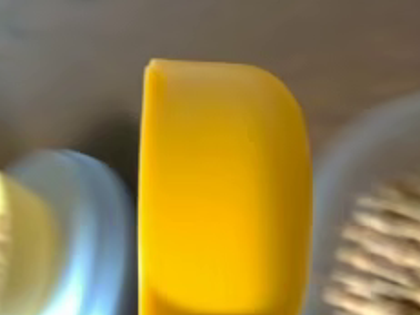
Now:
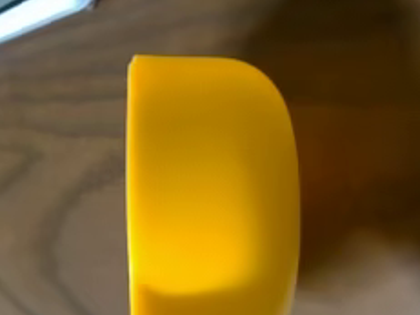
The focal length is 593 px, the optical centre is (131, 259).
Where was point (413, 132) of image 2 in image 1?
out of view
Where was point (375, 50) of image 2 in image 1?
out of view
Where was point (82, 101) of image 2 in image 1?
out of view
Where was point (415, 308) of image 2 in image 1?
out of view
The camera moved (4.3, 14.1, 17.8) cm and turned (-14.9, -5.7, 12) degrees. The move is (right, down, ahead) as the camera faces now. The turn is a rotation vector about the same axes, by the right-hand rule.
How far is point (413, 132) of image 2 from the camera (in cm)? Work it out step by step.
Match in image 1: out of view, so can't triangulate
Depth ≈ 11.1 cm
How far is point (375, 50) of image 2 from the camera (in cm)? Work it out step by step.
Match in image 1: out of view, so can't triangulate
Depth ≈ 11.5 cm
